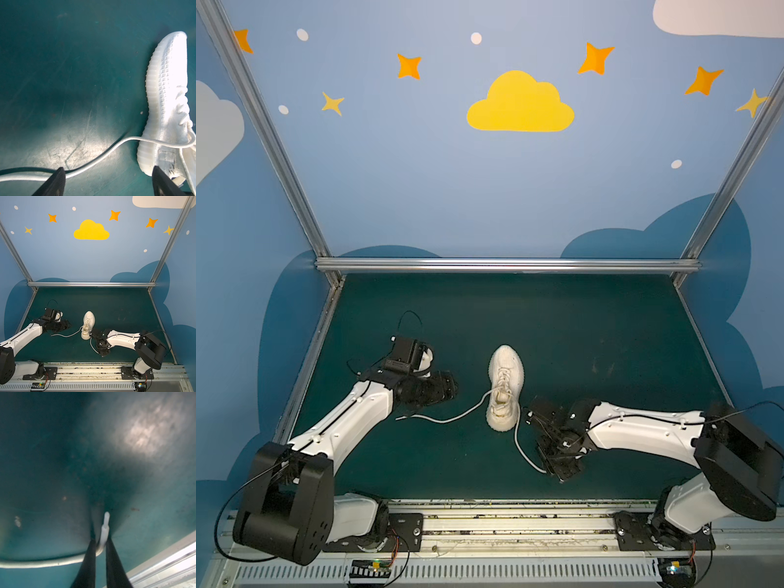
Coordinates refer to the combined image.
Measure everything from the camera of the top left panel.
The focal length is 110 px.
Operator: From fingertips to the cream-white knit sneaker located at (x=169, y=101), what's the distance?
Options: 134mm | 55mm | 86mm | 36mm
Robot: 134mm
